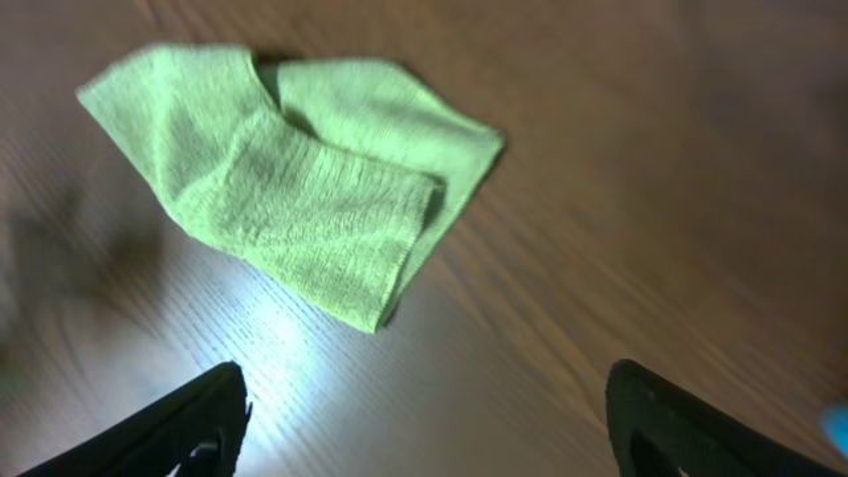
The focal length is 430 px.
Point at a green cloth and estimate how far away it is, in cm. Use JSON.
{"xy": [310, 163], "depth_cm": 30.2}
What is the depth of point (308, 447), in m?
0.309
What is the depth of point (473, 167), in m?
0.284
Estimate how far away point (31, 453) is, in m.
0.350
